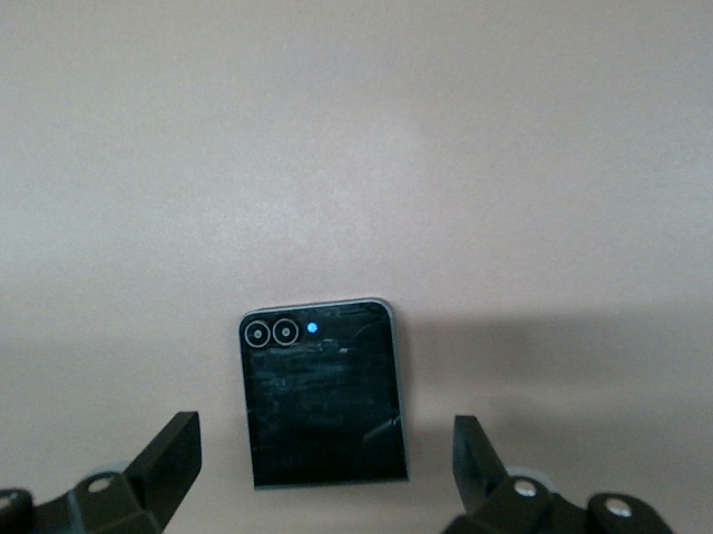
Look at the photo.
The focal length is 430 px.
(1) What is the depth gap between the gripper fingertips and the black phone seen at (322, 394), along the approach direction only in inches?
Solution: about 1.3 inches
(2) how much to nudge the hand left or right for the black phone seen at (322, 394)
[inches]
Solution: left 0.2 inches
